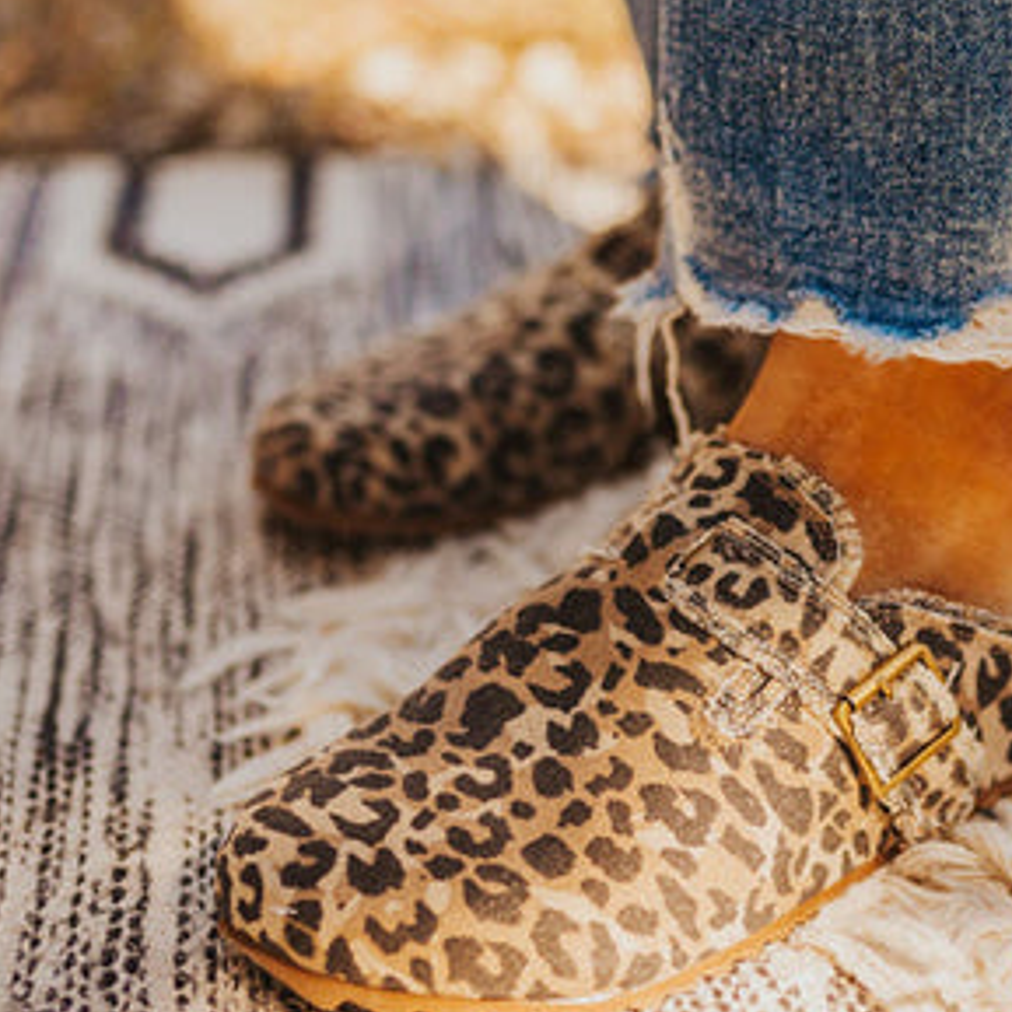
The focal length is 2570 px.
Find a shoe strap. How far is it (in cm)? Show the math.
Pixel: (838, 670)
Endpoints: (702, 537), (975, 803)
Size in pixels = √((975 - 702)² + (803 - 537)²) = 381 px
Actual size ≈ 9.6 cm
Depth = focal length × actual size / size in pixels = 2570 × 9.6 / 381 = 64.8 cm
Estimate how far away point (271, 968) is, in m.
0.605
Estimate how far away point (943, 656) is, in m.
0.659
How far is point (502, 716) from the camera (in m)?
0.639
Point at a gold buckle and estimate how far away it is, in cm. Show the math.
Pixel: (877, 691)
Endpoints: (877, 800), (901, 649)
Size in pixels = √((901 - 877)² + (800 - 649)²) = 153 px
Actual size ≈ 3.8 cm
Depth = focal length × actual size / size in pixels = 2570 × 3.8 / 153 = 63.8 cm
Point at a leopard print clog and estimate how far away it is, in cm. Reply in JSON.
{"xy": [656, 765], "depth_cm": 62.6}
